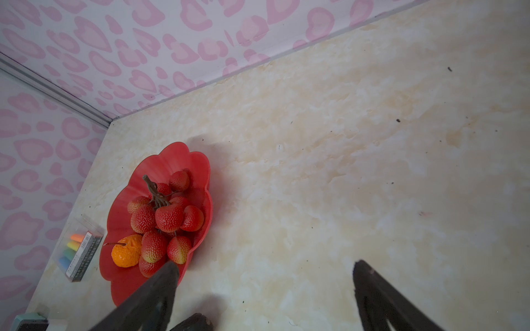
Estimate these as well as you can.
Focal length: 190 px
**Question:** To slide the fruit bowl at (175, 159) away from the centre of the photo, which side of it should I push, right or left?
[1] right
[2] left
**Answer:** [1]

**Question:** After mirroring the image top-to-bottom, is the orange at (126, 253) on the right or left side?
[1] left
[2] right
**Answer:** [1]

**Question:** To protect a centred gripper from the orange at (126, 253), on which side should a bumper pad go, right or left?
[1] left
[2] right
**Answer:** [1]

